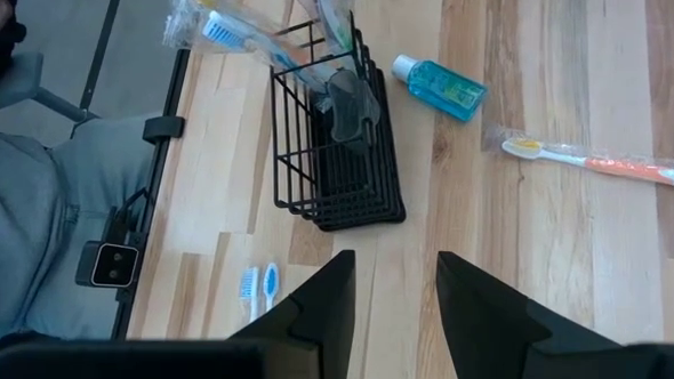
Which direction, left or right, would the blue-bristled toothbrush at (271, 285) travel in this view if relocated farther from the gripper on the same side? left
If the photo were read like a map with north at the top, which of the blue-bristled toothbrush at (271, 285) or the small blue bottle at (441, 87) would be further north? the small blue bottle
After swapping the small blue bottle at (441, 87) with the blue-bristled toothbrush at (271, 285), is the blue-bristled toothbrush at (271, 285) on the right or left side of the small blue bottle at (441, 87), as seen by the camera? right
